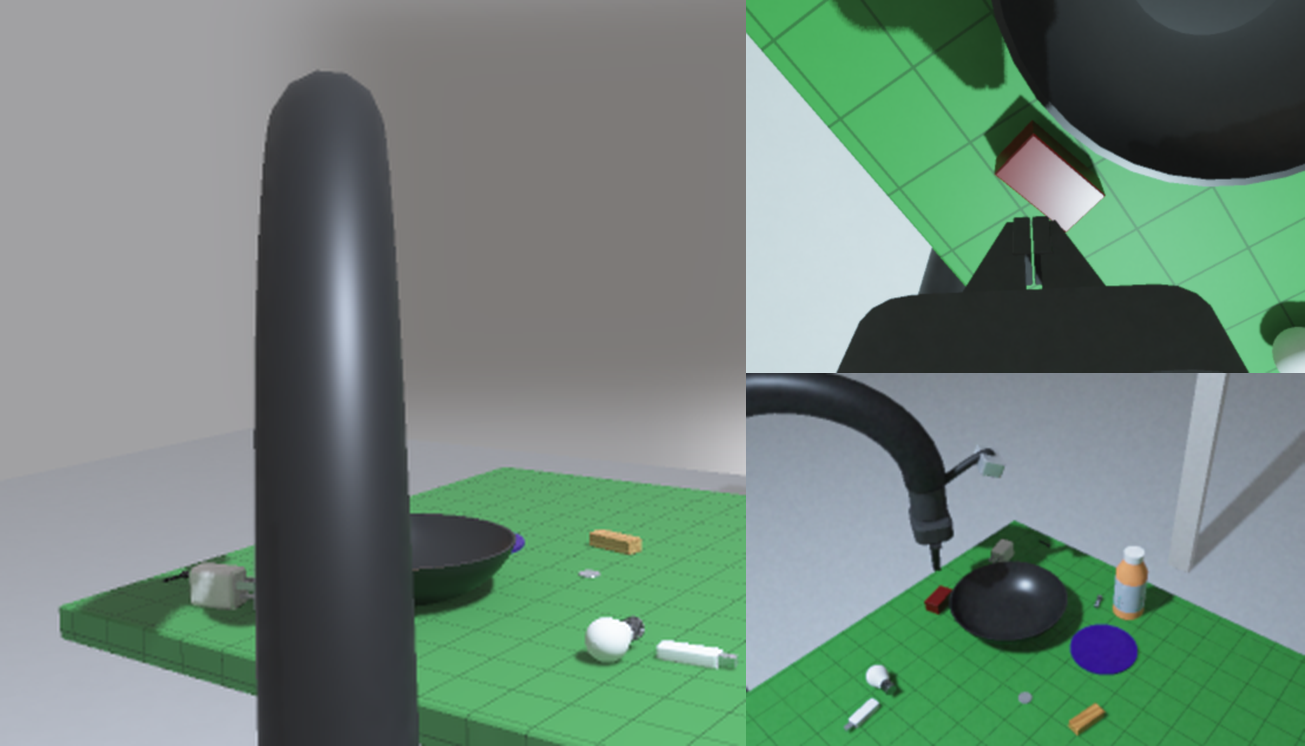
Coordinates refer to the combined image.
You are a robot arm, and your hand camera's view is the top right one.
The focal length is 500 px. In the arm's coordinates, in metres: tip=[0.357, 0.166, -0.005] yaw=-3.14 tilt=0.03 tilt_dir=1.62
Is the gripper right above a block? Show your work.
Block: at (1048, 176)
Going straight down, the gripper lands at: (1029, 177)
Offset right in the picture: about 0.009 m
Offset up in the picture: about 0.000 m
Picture right, in the arm's axes = (cos(yaw), sin(yaw)) = (cos(-3.14), sin(-3.14)) = (-1.000, -0.002)
Picture up, in the arm's axes = (-sin(yaw), cos(yaw)) = (0.002, -1.000)
Move = offset right * picture right + offset up * picture up = 0.009 * (-1.000, -0.002) + 0.000 * (0.002, -1.000) = (-0.009, 0.000) m
Goal = tip + move = (0.357, 0.166) + (-0.009, 0.000) = (0.348, 0.166) m
Distance to move = sqrt((-0.009)^2 + 0.000^2) = 0.009 m
Lined up (within 0.02 m)? 0.009 < 0.02, so yes
